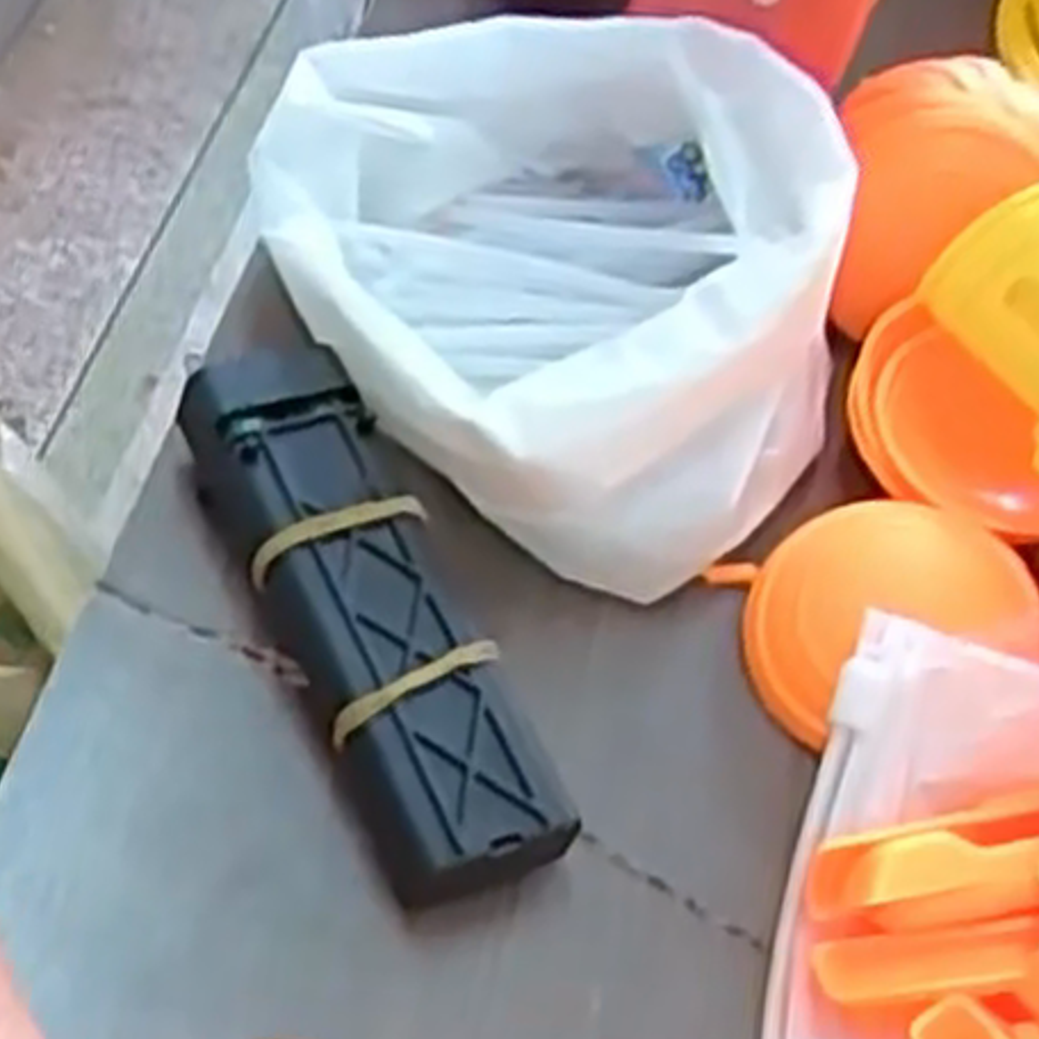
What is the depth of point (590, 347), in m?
0.318
